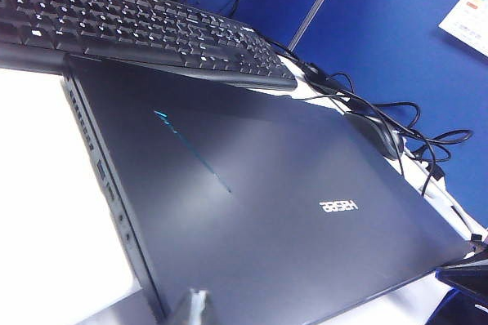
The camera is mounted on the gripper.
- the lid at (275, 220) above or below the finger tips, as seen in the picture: above
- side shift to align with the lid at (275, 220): 0.04 meters right
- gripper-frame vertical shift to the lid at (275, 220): 0.09 meters down
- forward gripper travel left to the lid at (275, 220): 0.14 meters
